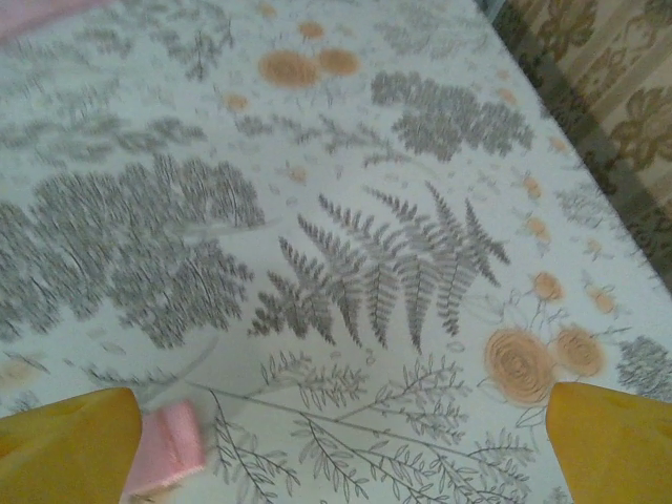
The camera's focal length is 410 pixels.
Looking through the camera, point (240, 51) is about 11 inches away.
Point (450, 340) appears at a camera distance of 8 inches.
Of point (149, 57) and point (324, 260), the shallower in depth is point (324, 260).
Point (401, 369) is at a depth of 8 inches.
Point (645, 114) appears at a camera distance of 13 inches.
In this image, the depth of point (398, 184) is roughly 10 inches.
